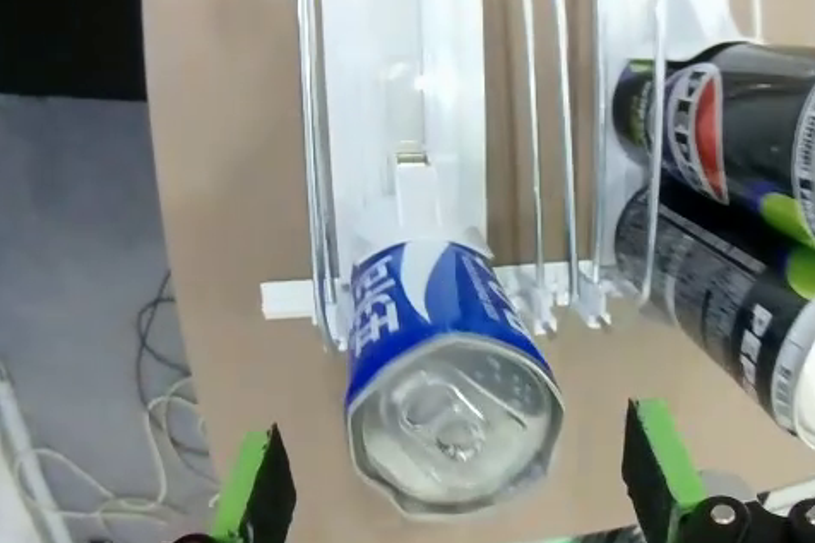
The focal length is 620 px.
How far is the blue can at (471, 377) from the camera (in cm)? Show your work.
True size ≈ 4.7 cm
Edges: (348, 377), (553, 377)
Size in pixels = 553 - 348 = 205 px
Distance = focal length · true size / size in pixels = 620 · 4.7 / 205 = 14.2 cm
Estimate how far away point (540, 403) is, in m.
0.138
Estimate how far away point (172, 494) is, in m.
1.329
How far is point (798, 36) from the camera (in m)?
0.263
